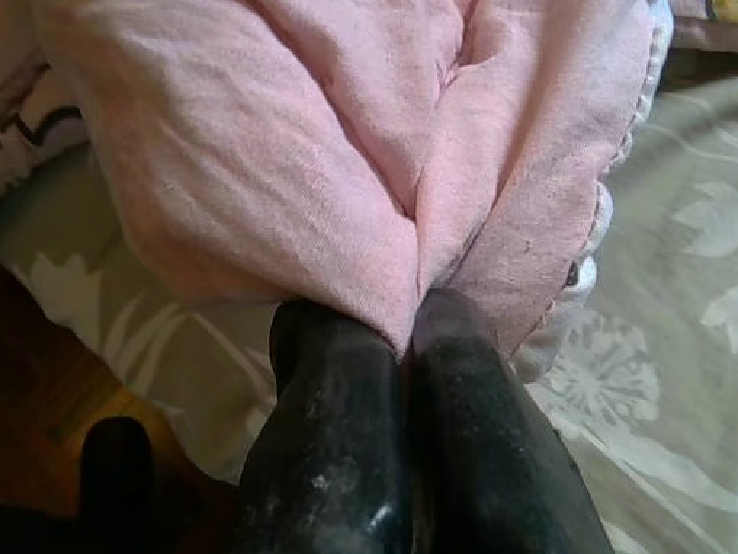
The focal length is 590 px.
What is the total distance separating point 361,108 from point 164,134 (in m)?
0.032

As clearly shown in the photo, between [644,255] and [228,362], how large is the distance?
0.652 feet

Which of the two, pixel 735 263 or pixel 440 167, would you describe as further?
pixel 735 263

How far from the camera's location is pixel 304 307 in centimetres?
7.7

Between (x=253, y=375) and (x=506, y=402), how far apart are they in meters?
0.213

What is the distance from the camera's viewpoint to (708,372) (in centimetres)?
25.7

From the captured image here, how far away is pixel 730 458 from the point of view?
249 mm

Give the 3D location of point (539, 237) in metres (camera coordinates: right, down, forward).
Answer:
(0.030, -0.007, 0.102)

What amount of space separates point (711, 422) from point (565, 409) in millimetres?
64

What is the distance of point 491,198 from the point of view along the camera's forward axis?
0.102m

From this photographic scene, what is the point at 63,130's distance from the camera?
25.0 cm

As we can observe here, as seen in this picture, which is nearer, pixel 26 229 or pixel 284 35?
pixel 284 35

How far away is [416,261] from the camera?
0.085 metres

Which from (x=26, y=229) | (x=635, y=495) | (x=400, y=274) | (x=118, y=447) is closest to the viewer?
(x=400, y=274)

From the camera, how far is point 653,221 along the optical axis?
0.272 meters

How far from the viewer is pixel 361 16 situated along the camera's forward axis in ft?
0.344

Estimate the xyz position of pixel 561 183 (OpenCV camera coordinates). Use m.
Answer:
(0.035, -0.017, 0.106)

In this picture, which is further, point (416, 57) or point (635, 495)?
point (635, 495)

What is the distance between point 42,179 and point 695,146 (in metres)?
0.312

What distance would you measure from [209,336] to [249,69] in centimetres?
19.3

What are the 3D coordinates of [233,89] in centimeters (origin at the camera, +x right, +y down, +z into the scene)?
(-2.1, -2.9, 9.0)

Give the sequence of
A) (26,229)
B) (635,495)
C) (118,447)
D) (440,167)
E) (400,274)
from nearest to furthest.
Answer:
(400,274), (440,167), (635,495), (26,229), (118,447)

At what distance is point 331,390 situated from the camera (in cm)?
6.2
